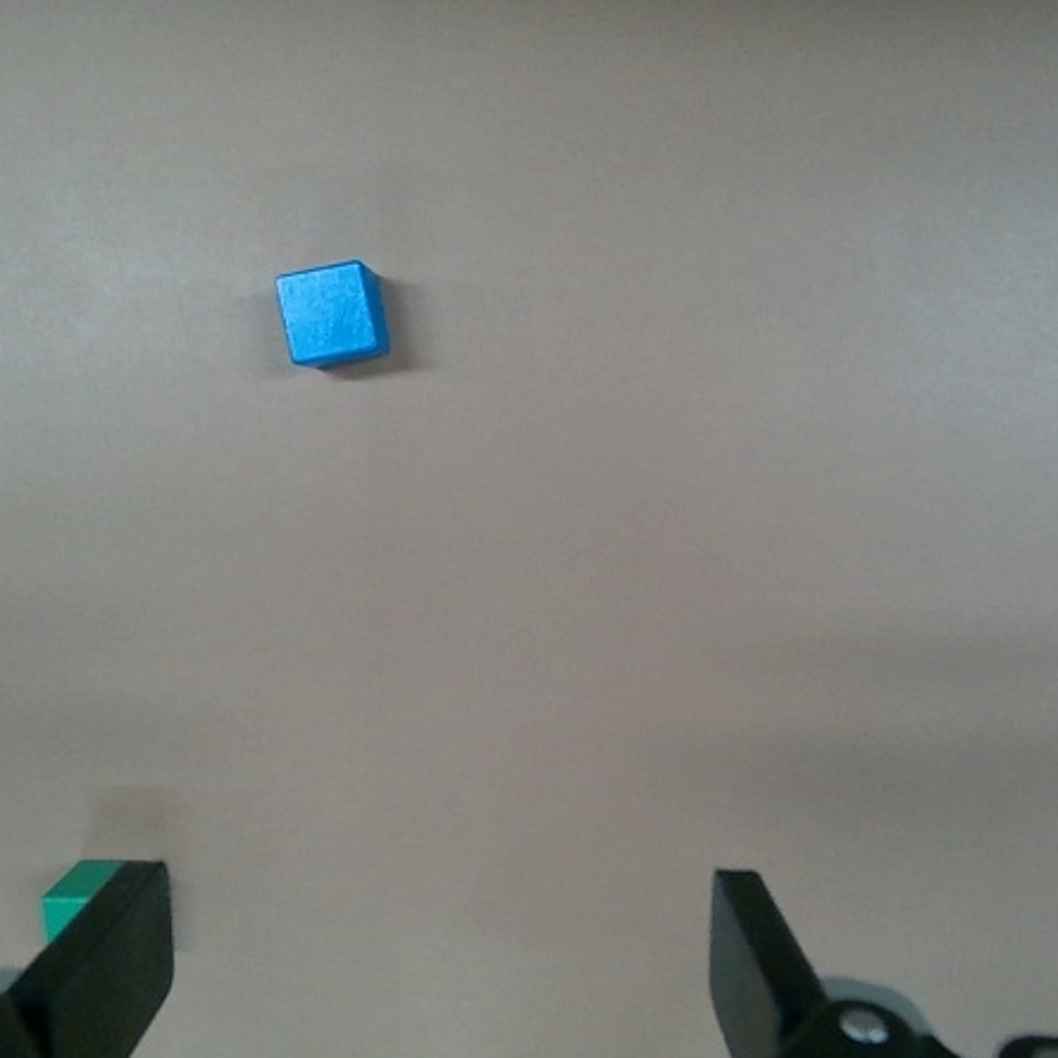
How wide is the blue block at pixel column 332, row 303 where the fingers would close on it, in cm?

about 5.5 centimetres

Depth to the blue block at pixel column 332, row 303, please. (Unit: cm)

about 50.5 centimetres

